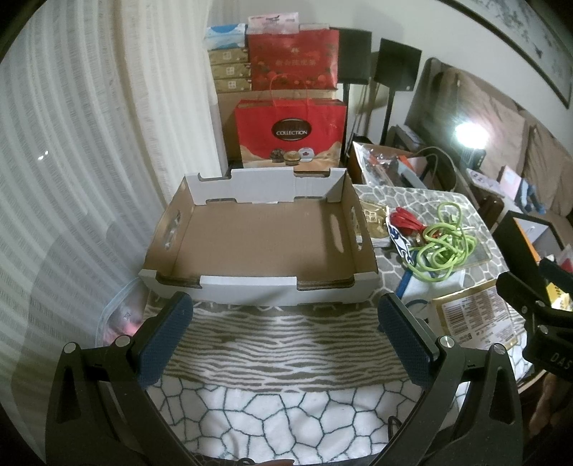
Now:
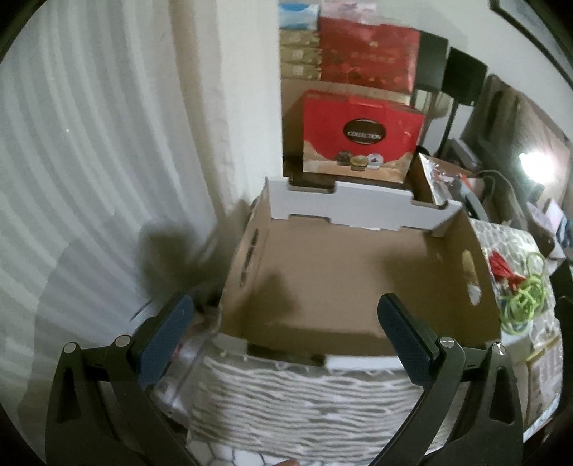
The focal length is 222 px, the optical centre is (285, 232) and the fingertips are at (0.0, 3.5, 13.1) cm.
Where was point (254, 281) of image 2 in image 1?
[178, 248]
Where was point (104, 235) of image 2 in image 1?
[80, 231]
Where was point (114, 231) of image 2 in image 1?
[88, 228]
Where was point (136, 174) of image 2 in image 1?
[101, 183]
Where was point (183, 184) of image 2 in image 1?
[135, 188]
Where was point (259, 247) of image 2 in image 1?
[182, 225]
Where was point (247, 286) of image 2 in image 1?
[171, 250]
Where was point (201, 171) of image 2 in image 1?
[147, 177]
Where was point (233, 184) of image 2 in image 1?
[169, 184]
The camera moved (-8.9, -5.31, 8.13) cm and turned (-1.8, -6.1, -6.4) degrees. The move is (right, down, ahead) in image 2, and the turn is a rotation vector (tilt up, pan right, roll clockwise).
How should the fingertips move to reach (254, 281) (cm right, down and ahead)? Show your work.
Same point in image 1: (178, 248)
Lens distortion: small
Without the rotation = (178, 248) rotated by (1.8, 6.1, 6.4) degrees = (205, 230)
Shift in y = 230 − 281 = -51 px
Pixels from centre = 230 − 232 = -2 px
Depth = (focal length × move down − pixels from centre × move ahead) / shift = (222 × (-5.31) − (-2) × 8.13) / (-51) = (-1178.82 − (-16.26)) / (-51) = -1162.56 / (-51) = 22.8 cm
Right of the camera ≈ -3.3 cm
Down from the camera ≈ 5.2 cm
From the fingertips = (right, down, depth) − fingertips = (-3.3, 5.2, 22.8) − (0.0, 3.5, 13.1) = (-3.3, 1.7, 9.7) cm
Between the fingers? no
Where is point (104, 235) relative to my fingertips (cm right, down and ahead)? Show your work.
Same point in image 1: (80, 231)
Lens distortion: too large to triangulate
Depth ≈ 22.3 cm
Right of the camera ≈ -24.4 cm
Down from the camera ≈ 0.5 cm
From the fingertips = (right, down, depth) − fingertips = (-24.4, 0.5, 22.3) − (0.0, 3.5, 13.1) = (-24.4, -3.0, 9.2) cm
Between the fingers? no
